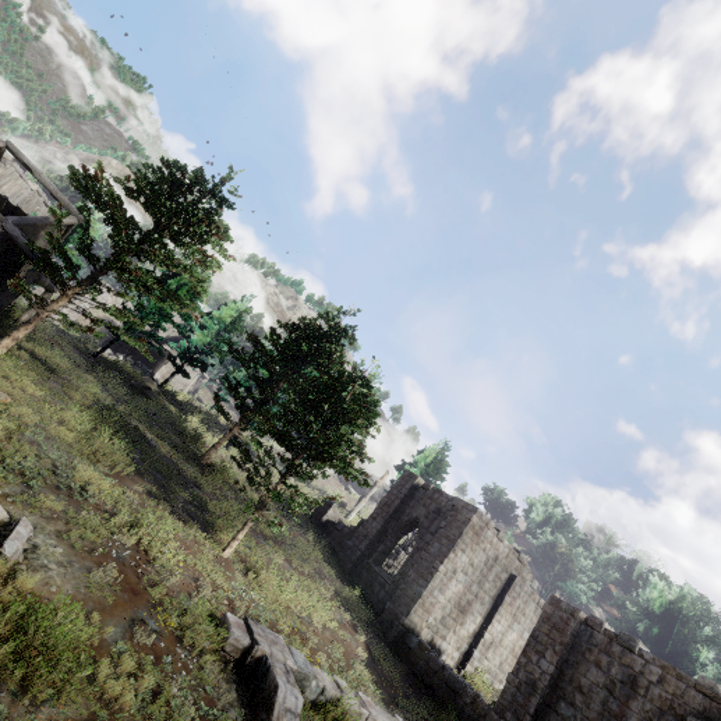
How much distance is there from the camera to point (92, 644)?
7.73 m

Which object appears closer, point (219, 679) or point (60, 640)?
point (60, 640)

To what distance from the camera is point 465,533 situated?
2041 cm

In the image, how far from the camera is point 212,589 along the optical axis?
1224 centimetres

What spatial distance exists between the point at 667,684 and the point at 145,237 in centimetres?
2349

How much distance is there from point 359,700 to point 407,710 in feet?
11.5

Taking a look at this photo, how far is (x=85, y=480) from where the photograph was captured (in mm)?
12803

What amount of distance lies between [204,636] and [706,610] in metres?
54.1

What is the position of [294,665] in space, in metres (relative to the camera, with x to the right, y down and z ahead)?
(-1.47, 7.11, 10.62)

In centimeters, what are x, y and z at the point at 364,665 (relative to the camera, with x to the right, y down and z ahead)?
(21, 1022, 1511)

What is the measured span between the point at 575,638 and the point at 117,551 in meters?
14.7

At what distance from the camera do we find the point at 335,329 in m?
24.5

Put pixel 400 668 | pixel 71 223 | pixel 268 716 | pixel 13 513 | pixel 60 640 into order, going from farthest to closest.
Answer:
pixel 71 223 → pixel 400 668 → pixel 13 513 → pixel 268 716 → pixel 60 640

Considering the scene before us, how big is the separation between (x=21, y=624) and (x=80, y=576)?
5.67ft

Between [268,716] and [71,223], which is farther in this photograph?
[71,223]

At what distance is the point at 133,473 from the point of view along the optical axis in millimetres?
15240

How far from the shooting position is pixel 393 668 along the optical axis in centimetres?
1673

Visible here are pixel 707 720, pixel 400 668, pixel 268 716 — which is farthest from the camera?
pixel 400 668

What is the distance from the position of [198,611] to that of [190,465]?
12547mm

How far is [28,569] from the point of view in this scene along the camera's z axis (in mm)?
8270

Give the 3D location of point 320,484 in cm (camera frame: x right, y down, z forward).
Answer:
(-421, 1365, 4958)

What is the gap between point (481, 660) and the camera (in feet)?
71.1

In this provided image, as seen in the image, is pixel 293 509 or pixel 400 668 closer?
pixel 293 509
